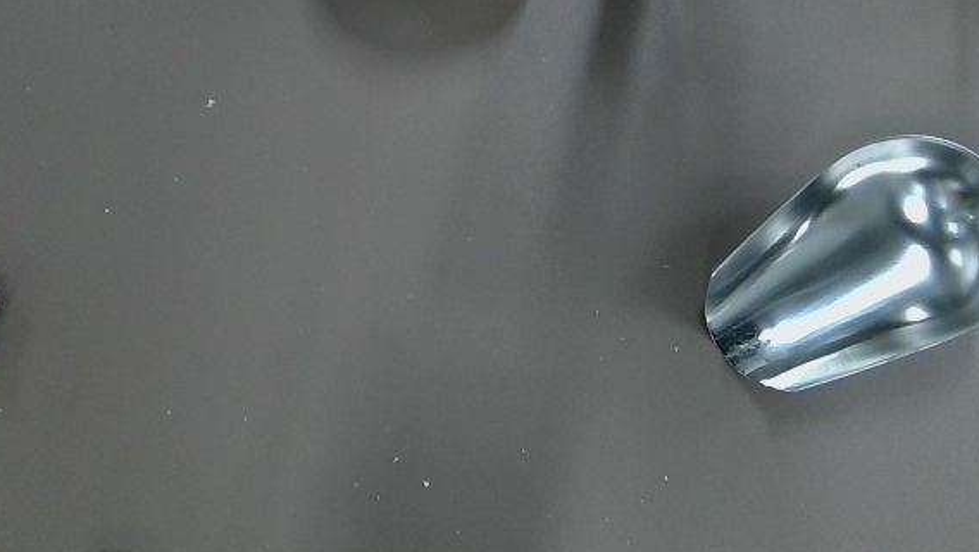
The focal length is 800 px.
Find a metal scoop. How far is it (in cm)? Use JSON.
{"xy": [895, 252], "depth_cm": 38.4}
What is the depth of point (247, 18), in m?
0.48
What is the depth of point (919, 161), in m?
0.39
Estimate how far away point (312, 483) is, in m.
0.40
